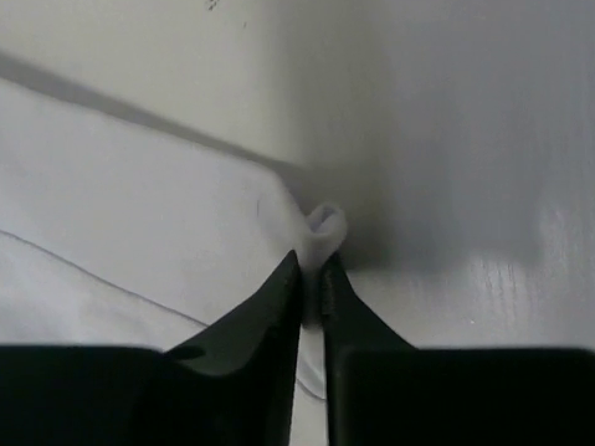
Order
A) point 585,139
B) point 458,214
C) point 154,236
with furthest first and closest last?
point 154,236, point 458,214, point 585,139

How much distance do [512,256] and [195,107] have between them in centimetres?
9.8

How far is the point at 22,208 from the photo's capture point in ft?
0.64

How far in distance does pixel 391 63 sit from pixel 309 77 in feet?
0.07

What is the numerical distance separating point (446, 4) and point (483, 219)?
0.05 meters

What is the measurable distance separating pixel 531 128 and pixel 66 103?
140mm

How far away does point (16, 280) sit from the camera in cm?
22.1

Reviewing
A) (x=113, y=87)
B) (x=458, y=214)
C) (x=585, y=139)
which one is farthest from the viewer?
(x=113, y=87)

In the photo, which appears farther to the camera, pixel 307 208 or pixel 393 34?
pixel 307 208

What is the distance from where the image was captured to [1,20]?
0.514 ft

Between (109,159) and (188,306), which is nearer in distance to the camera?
(109,159)

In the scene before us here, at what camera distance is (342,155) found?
132mm

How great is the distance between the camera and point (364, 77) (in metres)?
0.12

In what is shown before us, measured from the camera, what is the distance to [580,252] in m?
0.12

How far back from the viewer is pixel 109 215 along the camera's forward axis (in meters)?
0.18

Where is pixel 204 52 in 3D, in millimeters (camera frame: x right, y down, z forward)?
(-25, -47, 134)

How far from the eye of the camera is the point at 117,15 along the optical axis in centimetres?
13.9

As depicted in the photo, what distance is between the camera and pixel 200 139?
0.485 ft

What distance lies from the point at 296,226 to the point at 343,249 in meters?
0.02

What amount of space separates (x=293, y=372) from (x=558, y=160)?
7.8 cm

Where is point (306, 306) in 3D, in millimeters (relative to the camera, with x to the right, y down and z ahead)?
(3, 24, 142)

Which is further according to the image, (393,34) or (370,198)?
(370,198)

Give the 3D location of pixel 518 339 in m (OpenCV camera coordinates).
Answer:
(0.064, 0.034, 0.138)
